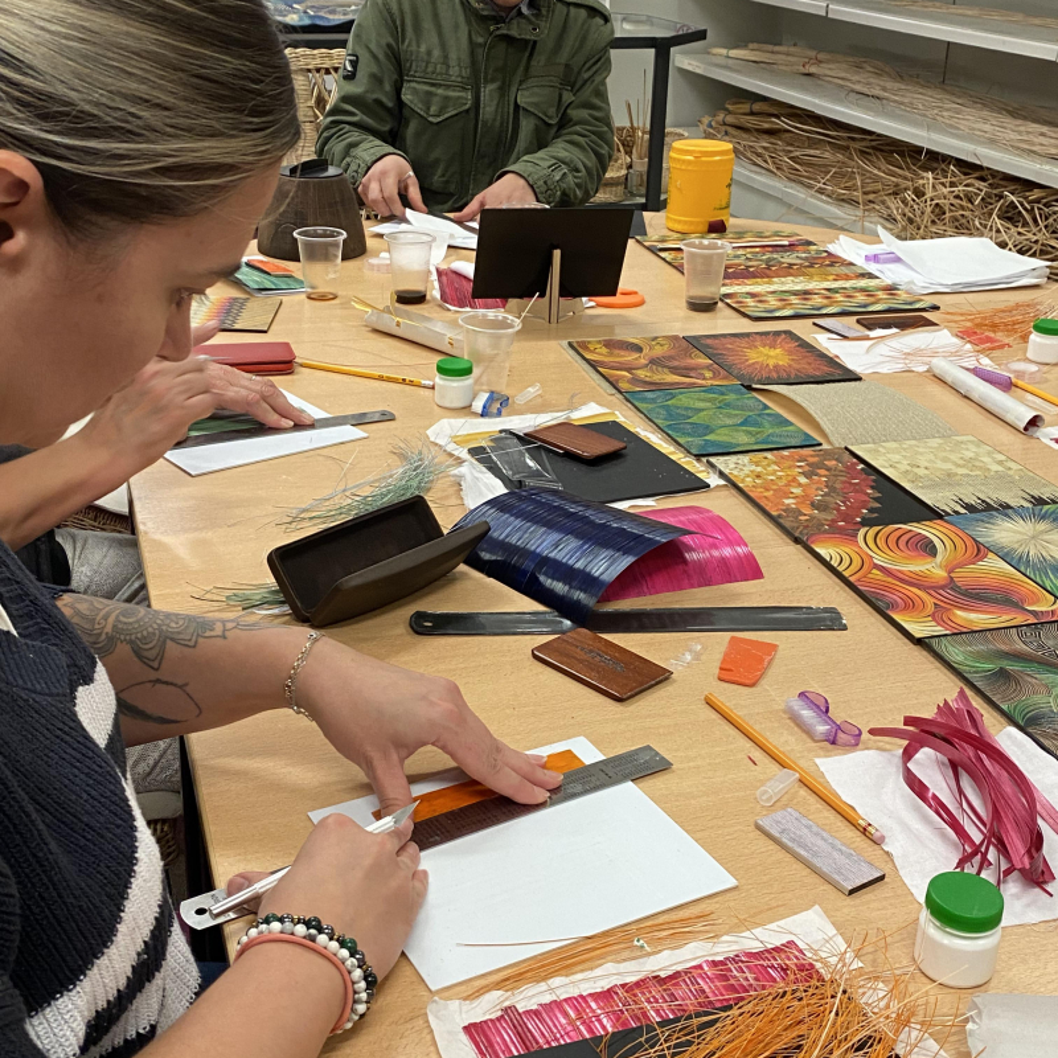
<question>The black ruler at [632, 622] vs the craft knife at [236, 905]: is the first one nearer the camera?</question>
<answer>Nope.</answer>
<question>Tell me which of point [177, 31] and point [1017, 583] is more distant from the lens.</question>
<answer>Point [1017, 583].</answer>
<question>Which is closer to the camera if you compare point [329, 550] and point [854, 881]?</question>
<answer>Point [854, 881].</answer>
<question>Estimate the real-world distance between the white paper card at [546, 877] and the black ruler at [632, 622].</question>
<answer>11.4 inches.</answer>
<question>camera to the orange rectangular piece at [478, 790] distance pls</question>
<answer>43.7 inches.</answer>
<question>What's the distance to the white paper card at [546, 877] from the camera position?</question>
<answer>41.2 inches.</answer>
